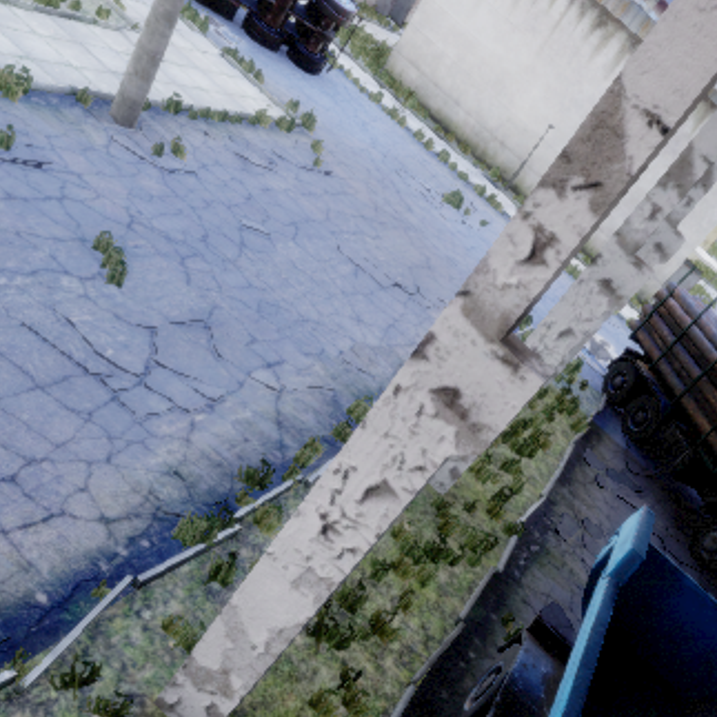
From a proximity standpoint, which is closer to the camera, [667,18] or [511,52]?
[667,18]

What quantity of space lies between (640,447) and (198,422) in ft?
41.5

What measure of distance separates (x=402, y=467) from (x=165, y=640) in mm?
3873

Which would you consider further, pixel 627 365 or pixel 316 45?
pixel 316 45

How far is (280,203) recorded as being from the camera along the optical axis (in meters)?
17.3

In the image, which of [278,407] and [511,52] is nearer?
[278,407]

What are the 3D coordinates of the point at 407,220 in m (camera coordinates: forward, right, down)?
(21.48, 1.60, -3.92)

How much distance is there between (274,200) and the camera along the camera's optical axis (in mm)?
17156

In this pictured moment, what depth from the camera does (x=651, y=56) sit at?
3.58 metres

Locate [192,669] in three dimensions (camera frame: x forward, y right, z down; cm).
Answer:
(629, -143, 275)

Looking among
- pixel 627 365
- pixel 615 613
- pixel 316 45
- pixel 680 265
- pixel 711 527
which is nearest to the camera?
pixel 615 613

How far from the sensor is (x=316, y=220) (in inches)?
695

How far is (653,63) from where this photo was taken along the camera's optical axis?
3.58m

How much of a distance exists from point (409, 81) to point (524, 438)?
25260 millimetres

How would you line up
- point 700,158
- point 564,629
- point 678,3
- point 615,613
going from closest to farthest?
point 678,3
point 615,613
point 700,158
point 564,629

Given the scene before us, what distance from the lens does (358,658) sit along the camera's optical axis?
813 centimetres

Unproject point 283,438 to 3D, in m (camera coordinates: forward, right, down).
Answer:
(10.66, -1.03, 1.21)

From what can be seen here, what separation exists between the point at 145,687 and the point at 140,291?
6442mm

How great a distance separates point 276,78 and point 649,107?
74.6ft

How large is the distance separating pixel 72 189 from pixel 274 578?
369 inches

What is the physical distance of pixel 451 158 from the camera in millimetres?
31095

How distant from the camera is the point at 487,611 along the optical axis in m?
9.90

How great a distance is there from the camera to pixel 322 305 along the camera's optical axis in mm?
14551
